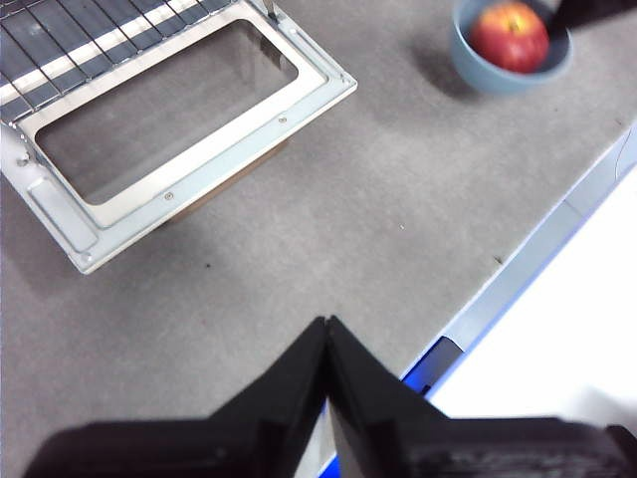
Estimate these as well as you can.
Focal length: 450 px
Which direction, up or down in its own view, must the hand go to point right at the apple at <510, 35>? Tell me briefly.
Up, in the image.
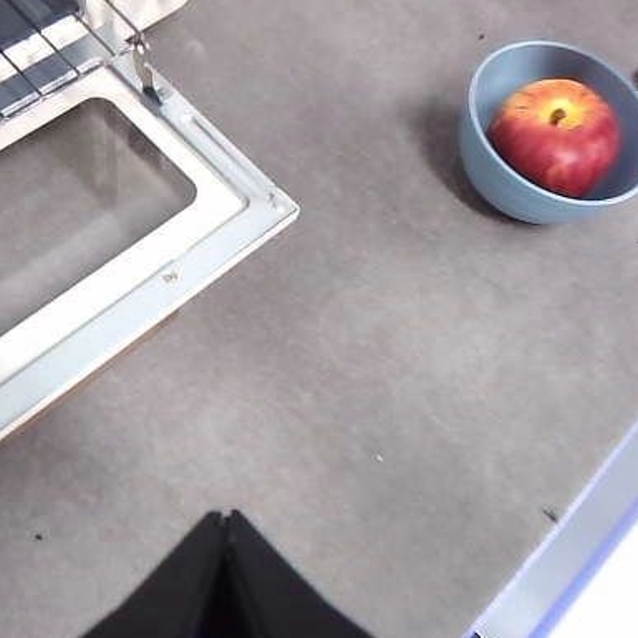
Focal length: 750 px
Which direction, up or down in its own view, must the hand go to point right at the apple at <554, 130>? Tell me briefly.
Up, in the image.
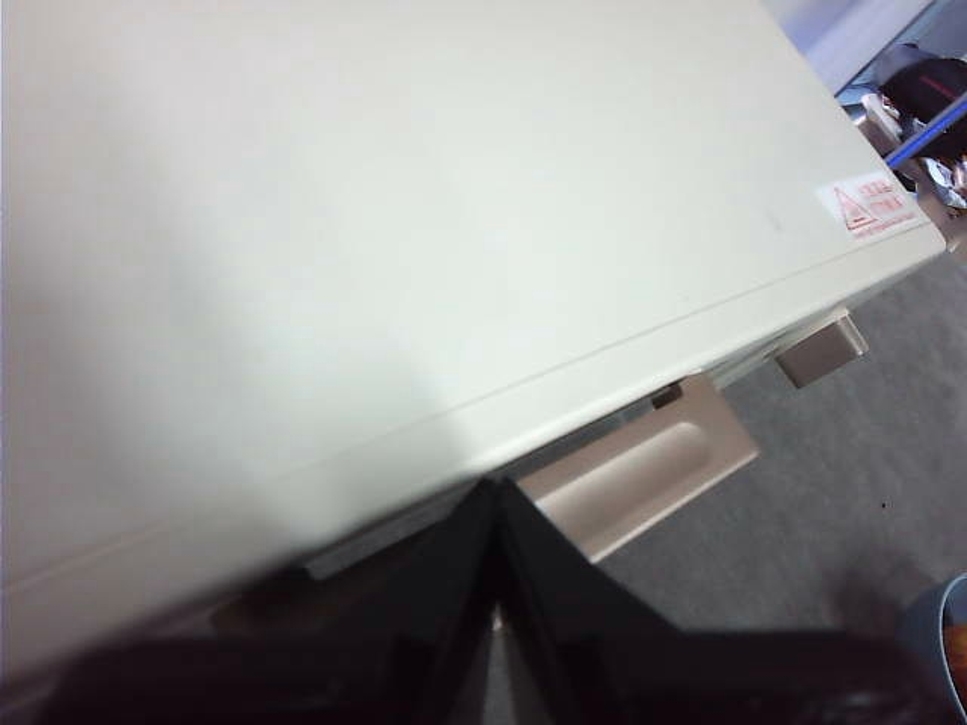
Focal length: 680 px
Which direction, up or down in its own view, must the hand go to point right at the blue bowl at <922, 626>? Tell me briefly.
Down, in the image.
